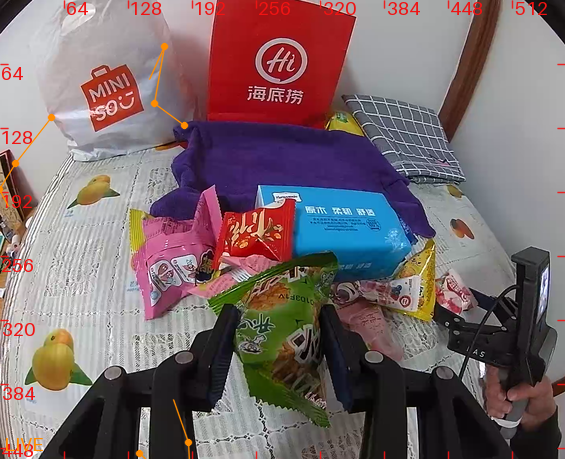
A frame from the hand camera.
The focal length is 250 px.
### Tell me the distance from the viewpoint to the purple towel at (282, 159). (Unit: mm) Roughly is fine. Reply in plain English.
I'd estimate 391 millimetres.

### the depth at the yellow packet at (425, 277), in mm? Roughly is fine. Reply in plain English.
229 millimetres from the camera.

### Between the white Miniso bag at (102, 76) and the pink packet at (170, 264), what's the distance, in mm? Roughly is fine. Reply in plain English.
That's roughly 308 millimetres.

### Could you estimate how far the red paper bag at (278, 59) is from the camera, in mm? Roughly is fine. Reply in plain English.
That's 327 millimetres.

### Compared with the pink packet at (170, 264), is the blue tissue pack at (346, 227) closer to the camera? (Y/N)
N

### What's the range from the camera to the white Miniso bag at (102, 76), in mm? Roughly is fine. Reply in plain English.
It's 226 millimetres away.

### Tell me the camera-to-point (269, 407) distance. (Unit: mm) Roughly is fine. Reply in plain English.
Estimated at 154 millimetres.

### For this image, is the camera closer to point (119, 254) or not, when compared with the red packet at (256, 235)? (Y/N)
N

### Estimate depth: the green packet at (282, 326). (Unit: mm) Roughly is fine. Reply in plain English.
Depth: 92 millimetres.

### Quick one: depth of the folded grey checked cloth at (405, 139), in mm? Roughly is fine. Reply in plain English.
I'd estimate 496 millimetres.

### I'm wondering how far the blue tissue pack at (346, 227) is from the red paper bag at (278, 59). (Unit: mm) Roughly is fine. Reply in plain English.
About 299 millimetres apart.

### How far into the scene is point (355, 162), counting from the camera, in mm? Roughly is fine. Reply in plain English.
Looks like 432 millimetres.

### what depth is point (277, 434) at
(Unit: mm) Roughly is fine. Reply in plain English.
The depth is 139 millimetres.

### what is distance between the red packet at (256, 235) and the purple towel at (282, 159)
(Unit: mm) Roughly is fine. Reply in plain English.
approx 244 millimetres

